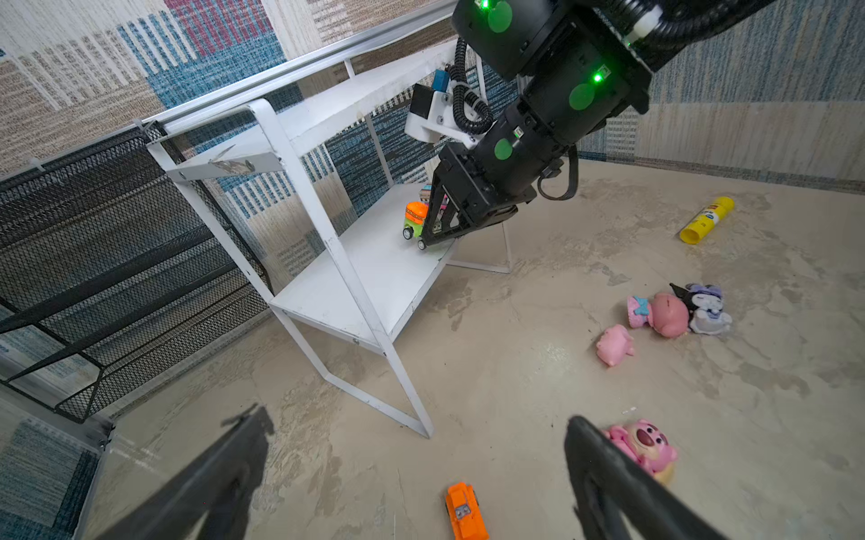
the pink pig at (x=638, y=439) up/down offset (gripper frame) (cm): down by 16.5
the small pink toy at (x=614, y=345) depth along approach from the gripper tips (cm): 20.5
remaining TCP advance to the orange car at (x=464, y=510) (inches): 3.6
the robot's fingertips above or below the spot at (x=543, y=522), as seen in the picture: above
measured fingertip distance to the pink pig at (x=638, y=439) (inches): 11.1
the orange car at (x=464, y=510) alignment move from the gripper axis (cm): right by 4.7 and down by 23.1
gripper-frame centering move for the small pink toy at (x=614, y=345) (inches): right by 9.1 and down by 5.9
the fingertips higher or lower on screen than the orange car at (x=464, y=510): higher
